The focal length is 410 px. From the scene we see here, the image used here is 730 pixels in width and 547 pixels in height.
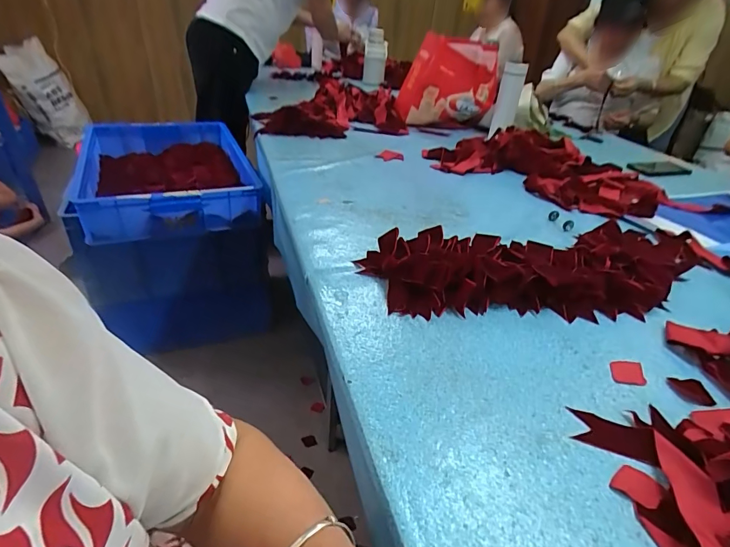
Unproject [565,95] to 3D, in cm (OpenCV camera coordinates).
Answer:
(88.5, -78.7, 182.1)

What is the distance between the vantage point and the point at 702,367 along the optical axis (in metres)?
0.485

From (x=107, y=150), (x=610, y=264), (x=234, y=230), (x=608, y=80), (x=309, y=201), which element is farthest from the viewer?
(x=608, y=80)

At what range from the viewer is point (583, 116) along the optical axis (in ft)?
6.118

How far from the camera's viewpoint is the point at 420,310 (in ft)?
1.736

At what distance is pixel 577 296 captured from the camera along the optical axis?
0.563 metres

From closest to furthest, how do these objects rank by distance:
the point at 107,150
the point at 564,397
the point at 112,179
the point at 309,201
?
the point at 564,397 → the point at 309,201 → the point at 112,179 → the point at 107,150

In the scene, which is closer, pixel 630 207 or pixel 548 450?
pixel 548 450

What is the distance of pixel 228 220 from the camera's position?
1.054 meters

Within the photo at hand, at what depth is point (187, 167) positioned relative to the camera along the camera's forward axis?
51.54 inches

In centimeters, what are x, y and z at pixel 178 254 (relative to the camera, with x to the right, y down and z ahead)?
(-48.8, -5.0, 107.9)

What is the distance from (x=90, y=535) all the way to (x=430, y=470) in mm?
247

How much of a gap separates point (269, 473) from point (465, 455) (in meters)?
0.173

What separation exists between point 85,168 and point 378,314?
1.104 m

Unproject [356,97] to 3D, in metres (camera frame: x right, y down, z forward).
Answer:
(-0.030, -0.601, 1.407)

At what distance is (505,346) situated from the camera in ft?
1.621

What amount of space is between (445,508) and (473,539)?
28 millimetres

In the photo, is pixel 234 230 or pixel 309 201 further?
pixel 234 230

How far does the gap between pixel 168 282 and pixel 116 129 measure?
0.591 metres

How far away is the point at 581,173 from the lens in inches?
40.33

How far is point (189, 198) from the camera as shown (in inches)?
38.45

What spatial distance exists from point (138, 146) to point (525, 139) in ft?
4.014

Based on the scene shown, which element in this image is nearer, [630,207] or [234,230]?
[630,207]
